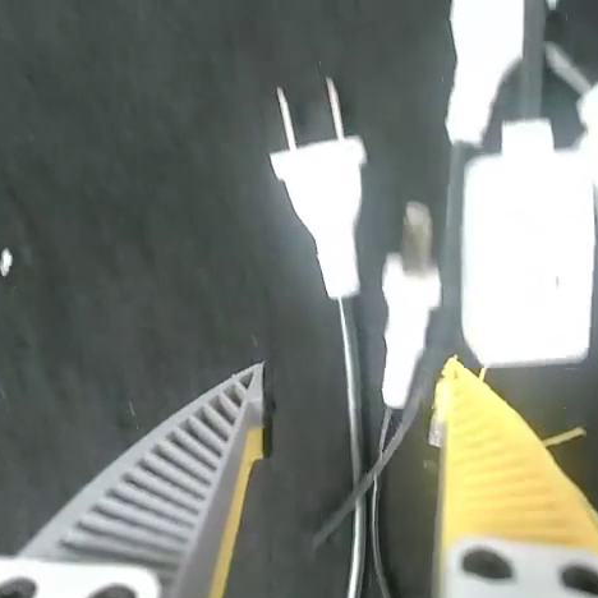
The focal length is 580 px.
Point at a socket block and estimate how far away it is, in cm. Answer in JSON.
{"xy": [528, 256], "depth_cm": 13.9}
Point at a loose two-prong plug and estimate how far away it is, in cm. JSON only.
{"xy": [317, 191], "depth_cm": 15.8}
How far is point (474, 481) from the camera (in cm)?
9.3
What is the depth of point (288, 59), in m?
0.152
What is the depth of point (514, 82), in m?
0.147
